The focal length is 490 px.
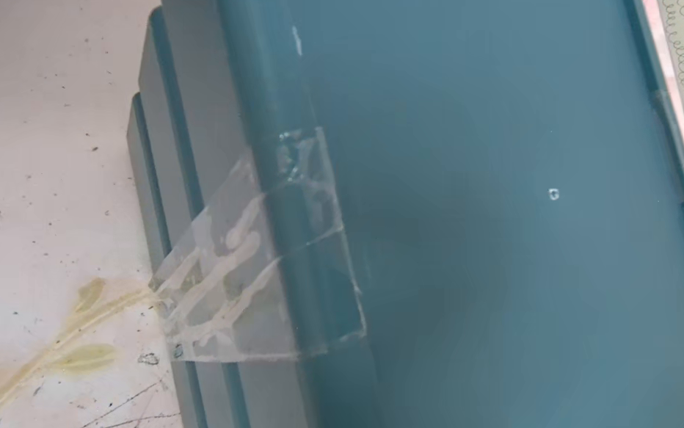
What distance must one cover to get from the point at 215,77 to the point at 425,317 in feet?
0.26

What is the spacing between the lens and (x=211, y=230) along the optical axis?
16.6cm

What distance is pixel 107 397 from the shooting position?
29.8cm

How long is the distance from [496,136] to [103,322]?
0.24 metres

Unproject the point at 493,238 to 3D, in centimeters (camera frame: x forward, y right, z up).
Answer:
(14.0, 4.5, -0.7)

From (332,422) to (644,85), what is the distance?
181mm

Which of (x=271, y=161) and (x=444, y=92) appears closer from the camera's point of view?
(x=271, y=161)

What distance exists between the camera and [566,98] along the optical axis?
0.546 ft

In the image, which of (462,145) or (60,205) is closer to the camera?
(462,145)

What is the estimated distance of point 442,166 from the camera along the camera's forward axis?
0.14 metres

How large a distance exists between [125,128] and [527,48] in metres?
0.25

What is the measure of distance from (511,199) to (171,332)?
0.20m

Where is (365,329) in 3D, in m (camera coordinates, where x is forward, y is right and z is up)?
(0.114, 0.006, -0.024)

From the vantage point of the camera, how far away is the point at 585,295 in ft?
0.50

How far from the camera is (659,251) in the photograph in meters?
0.17

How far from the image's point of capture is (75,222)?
1.013 feet

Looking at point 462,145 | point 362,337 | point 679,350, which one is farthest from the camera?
point 679,350

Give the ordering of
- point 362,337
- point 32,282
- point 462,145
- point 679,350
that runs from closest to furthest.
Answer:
point 362,337 → point 462,145 → point 679,350 → point 32,282

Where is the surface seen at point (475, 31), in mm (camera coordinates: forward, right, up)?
(153, 44, 55)

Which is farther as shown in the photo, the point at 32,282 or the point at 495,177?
the point at 32,282

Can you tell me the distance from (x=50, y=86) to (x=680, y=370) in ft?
1.13

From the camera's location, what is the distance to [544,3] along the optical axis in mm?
171

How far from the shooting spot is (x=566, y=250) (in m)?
0.15
